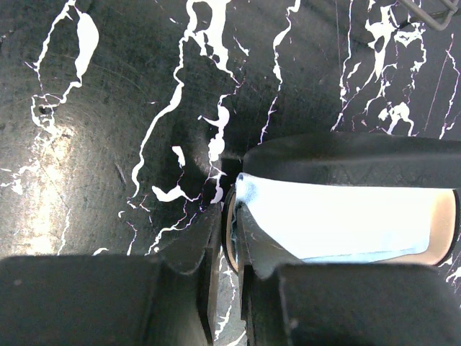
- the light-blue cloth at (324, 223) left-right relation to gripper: right
